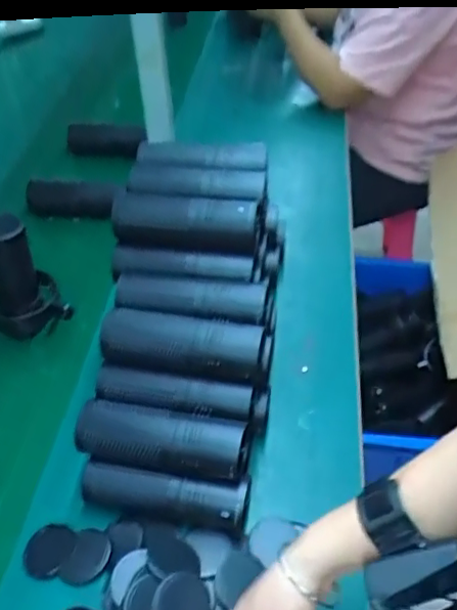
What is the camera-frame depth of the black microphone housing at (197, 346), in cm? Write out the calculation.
Opposite edges: (100, 333), (270, 357)
True size parallel to the image plane ≈ 17.8 cm
Apparent size = sqrt((270 - 100)^2 + (357 - 333)^2) = 172 px
Focal length ≈ 590 px
Depth = focal length * true size / apparent size = 590 * 17.8 / 172 = 61.1 cm
